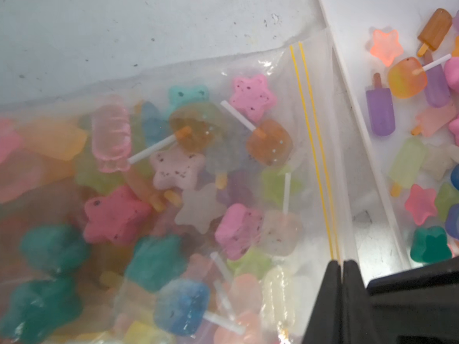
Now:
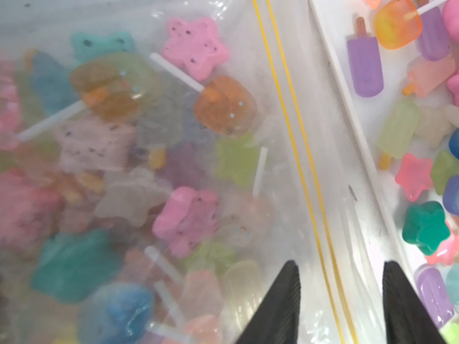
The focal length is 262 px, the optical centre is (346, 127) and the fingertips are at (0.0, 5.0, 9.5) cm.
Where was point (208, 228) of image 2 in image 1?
[254, 238]
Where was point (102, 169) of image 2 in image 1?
[181, 188]
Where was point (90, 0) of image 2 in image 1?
[177, 60]
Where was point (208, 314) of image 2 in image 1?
[249, 309]
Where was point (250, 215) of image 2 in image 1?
[284, 230]
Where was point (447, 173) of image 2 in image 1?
[449, 202]
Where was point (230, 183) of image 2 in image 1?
[270, 203]
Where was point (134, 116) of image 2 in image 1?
[206, 148]
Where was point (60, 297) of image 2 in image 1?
[143, 287]
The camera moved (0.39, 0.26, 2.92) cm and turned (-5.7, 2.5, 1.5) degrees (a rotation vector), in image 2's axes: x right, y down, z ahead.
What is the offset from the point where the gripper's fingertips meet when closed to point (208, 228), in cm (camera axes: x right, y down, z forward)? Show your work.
Same point in image 1: (254, 238)
Lens distortion: small
With the camera's turn undone = (254, 238) rotated by (5.7, -2.5, -1.5) degrees = (247, 212)
Parallax in x = 247 − 208 = 39 px
Pixels from centre = 247 − 346 = -99 px
Depth = (focal length × move right − pixels from centre × move ahead) ÷ parallax = (262 × 0.39 − (-99) × 2.92) ÷ 39 = (102.18 − (-289.08)) ÷ 39 = 391.26 ÷ 39 = 10.0 cm
Right of the camera ≈ -5.3 cm
Down from the camera ≈ 3.6 cm
From the fingertips = (right, down, depth) − fingertips = (-5.3, 3.6, 10.0) − (0.0, 5.0, 9.5) = (-5.3, -1.4, 0.5) cm
Between the fingers? no
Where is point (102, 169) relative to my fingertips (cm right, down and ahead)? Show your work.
Same point in image 1: (181, 188)
Lens distortion: small
With the camera's turn undone = (181, 188) rotated by (5.7, -2.5, -1.5) degrees = (169, 167)
Parallax in x = 169 − 102 = 67 px
Pixels from centre = 169 − 346 = -177 px
Depth = (focal length × move right − pixels from centre × move ahead) ÷ parallax = (262 × 0.39 − (-177) × 2.92) ÷ 67 = (102.18 − (-516.84)) ÷ 67 = 619.02 ÷ 67 = 9.2 cm
Right of the camera = (x − centre x) × depth ÷ focal length = (102 − 346) × 9.2 ÷ 262 = -8.6 cm
Down from the camera = (y − centre y) × depth ÷ focal length = (169 − 127) × 9.2 ÷ 262 = 1.5 cm
From the fingertips = (right, down, depth) − fingertips = (-8.6, 1.5, 9.2) − (0.0, 5.0, 9.5) = (-8.6, -3.5, -0.3) cm
Between the fingers? no
